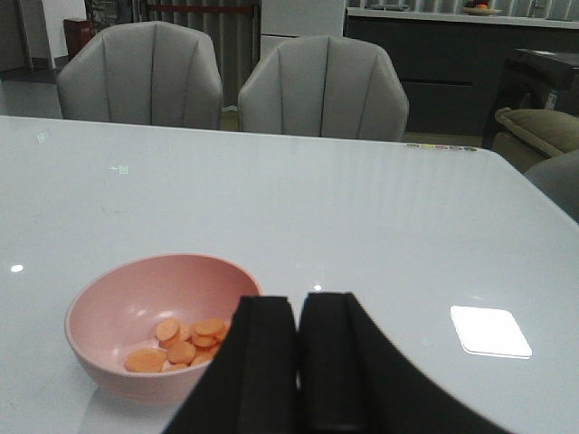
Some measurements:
How much farther the spot at (184, 80) is than the spot at (492, 338) from the camera: 0.945 meters.
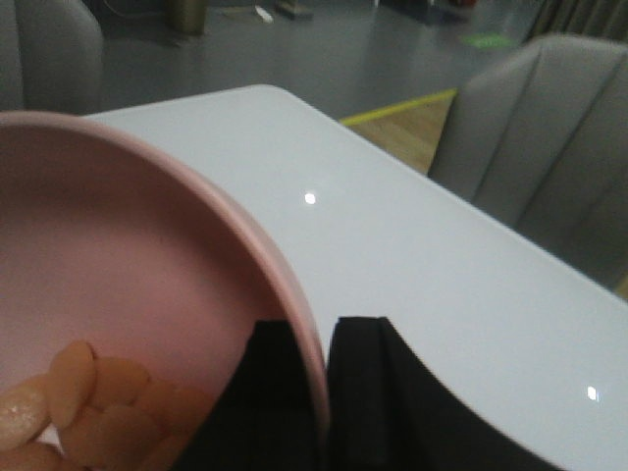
How much farther the spot at (80, 426) is than the spot at (382, 402) from the camera: 0.064 meters.
